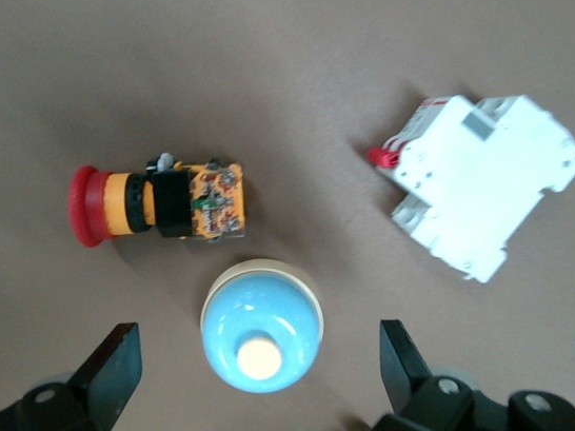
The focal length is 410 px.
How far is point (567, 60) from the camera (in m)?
0.205
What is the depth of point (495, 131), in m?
0.175
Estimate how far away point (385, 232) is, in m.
0.216
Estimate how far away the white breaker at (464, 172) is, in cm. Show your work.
True size ~ 7.7 cm
Edge pixels: (412, 236), (527, 97)
Size in pixels = sqrt((527 - 412)**2 + (236 - 97)**2) = 180 px
Depth = focal length * true size / size in pixels = 410 * 7.7 / 180 = 17.5 cm
